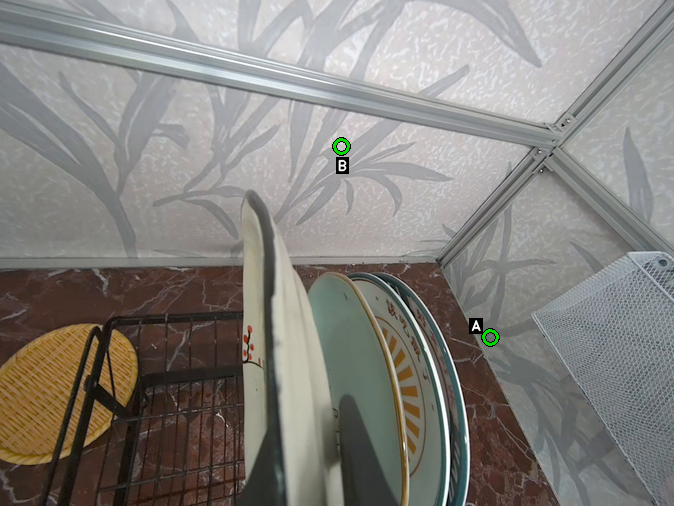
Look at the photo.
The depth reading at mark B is 51.4 cm.
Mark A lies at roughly 76.0 cm from the camera.
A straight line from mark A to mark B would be 60.3 cm long.
